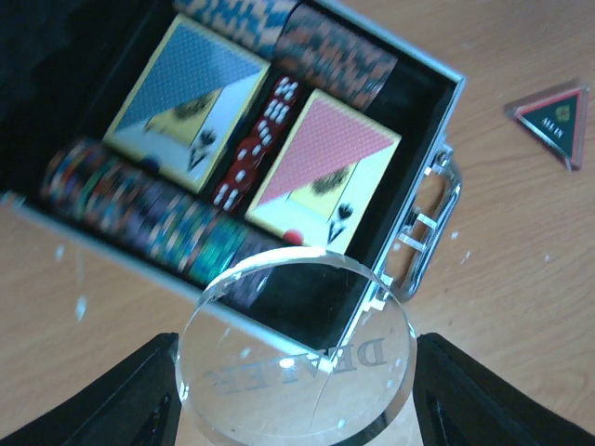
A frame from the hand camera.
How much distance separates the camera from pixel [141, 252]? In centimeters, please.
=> around 20.8 cm
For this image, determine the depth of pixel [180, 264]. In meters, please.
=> around 0.204 m
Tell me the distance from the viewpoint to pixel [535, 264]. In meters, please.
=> around 0.268 m
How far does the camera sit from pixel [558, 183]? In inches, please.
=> around 10.8 in
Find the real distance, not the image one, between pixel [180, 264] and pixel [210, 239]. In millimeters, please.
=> around 23 mm
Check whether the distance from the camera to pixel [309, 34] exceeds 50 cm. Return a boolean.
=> false
